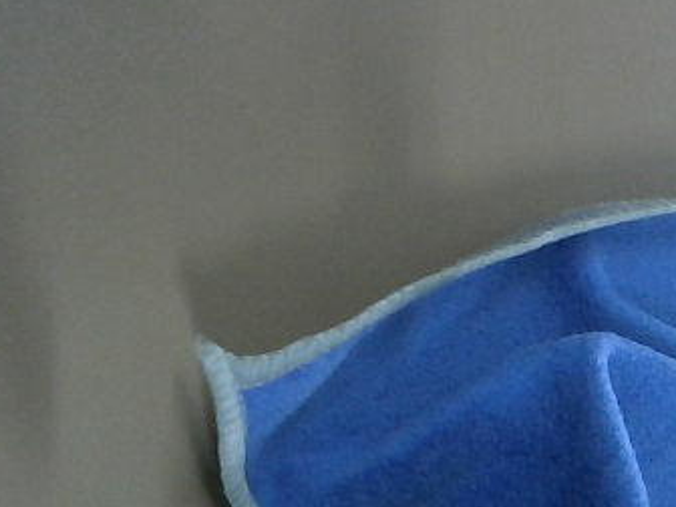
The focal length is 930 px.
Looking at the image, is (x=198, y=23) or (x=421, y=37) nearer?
(x=198, y=23)

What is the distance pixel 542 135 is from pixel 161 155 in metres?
0.109

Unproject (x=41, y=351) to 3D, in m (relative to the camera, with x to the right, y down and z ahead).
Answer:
(-0.065, 0.021, 0.203)

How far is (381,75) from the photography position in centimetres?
23.7

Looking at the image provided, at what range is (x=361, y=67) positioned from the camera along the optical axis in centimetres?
23.5

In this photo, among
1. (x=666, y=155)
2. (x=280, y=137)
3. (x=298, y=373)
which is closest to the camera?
(x=298, y=373)

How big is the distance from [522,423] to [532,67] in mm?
98

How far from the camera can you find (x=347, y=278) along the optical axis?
23.6cm

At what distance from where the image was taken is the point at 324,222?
0.232 m

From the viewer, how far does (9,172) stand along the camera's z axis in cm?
19.8

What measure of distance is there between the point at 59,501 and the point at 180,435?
3.0 cm

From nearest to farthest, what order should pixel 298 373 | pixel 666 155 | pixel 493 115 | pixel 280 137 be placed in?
pixel 298 373 < pixel 280 137 < pixel 493 115 < pixel 666 155

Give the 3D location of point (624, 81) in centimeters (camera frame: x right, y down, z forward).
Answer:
(8.3, -5.0, 27.4)

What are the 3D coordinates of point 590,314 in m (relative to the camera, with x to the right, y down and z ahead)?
(0.069, 0.017, 0.259)

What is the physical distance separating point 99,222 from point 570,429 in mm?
121

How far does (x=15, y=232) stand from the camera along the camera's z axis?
0.199 m

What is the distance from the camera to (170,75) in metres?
0.213

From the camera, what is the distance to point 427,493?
0.230 metres

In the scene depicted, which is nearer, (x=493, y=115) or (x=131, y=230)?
(x=131, y=230)

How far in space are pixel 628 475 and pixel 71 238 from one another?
13.7 cm

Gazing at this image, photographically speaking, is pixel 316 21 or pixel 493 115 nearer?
pixel 316 21

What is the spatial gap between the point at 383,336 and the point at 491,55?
82 mm

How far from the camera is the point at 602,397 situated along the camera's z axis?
224mm
